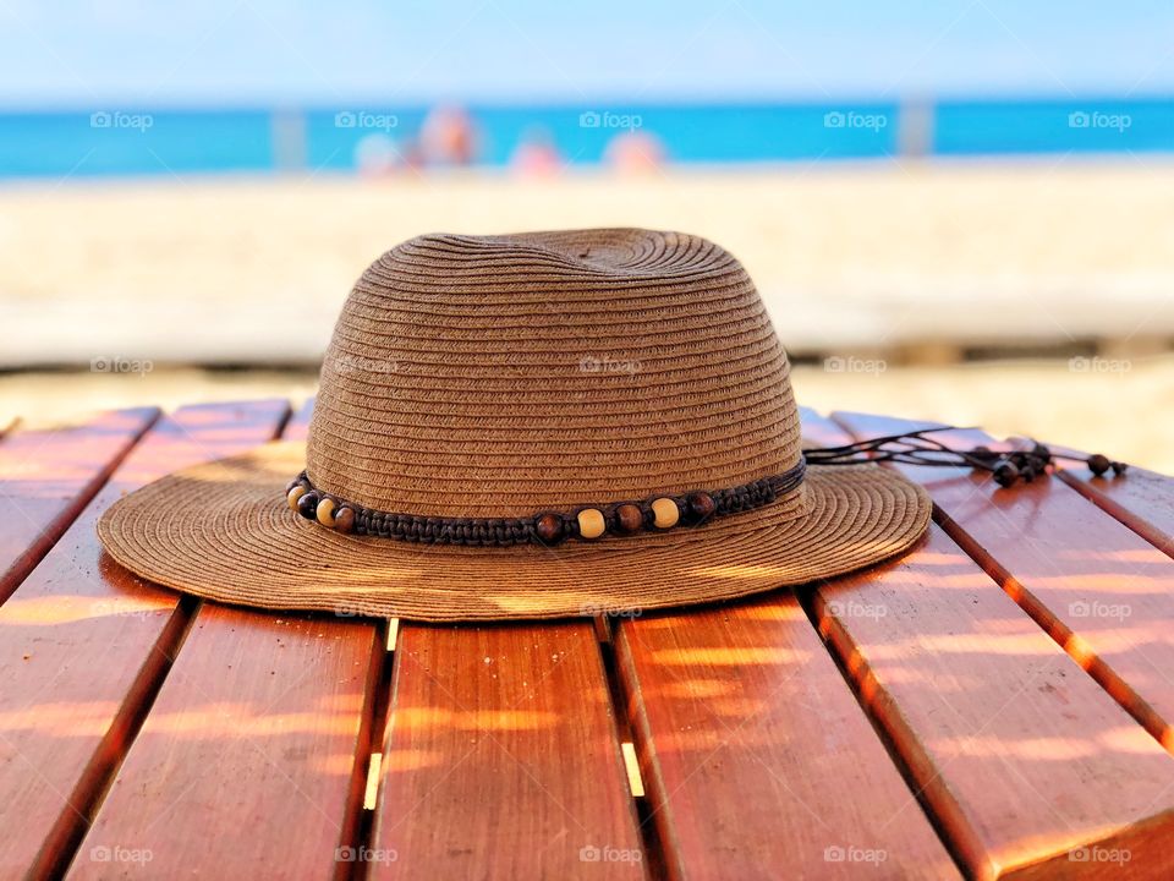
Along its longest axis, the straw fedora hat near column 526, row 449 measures 323 mm.
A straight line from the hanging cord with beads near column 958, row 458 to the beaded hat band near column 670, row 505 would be 222 mm long.
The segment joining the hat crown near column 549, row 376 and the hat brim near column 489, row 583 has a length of 85 mm.
